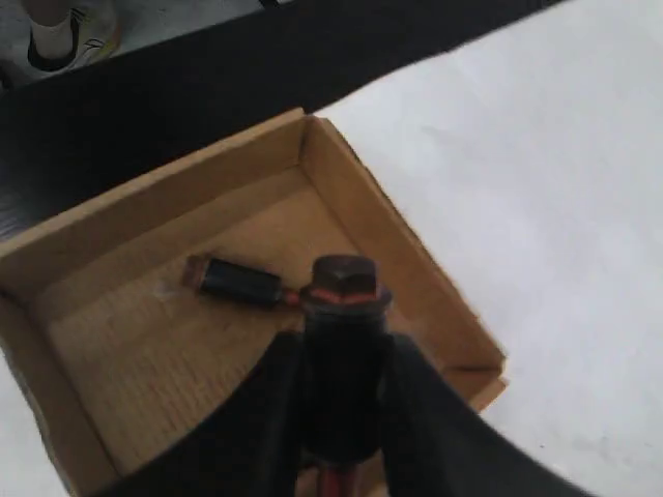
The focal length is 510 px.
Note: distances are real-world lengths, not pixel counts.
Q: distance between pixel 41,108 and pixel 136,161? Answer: 5.1 cm
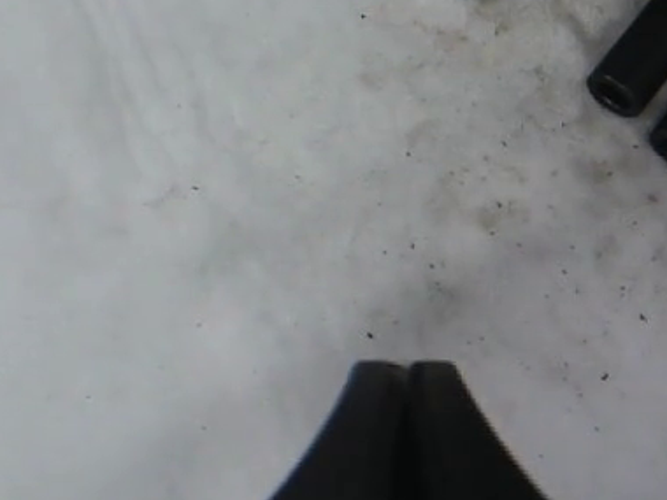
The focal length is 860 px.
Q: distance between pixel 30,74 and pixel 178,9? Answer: 4.6 cm
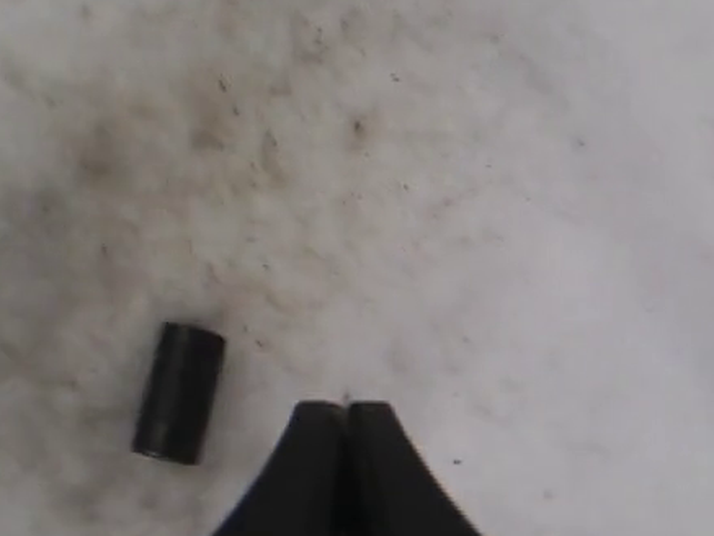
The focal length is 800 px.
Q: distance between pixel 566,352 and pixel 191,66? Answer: 14.2 cm
